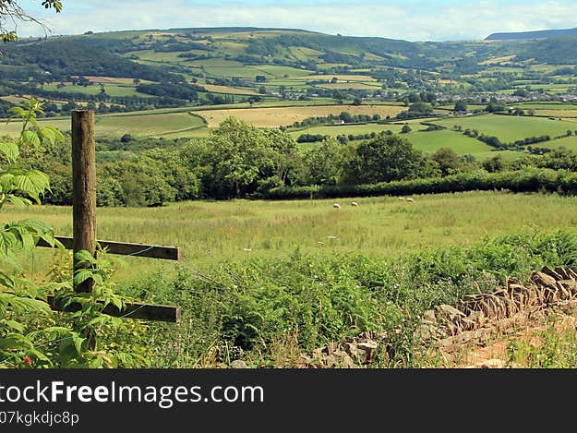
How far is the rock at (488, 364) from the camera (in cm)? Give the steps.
Opposite edges: (475, 364), (504, 363)
True span ≈ 32.1 cm
Span in pixels = √((504 − 475)² + (364 − 363)²) = 29 px
Focal length ≈ 670 px
Distance = focal length × true span ÷ span in pixels = 670 × 32.1 ÷ 29 = 741.6 cm
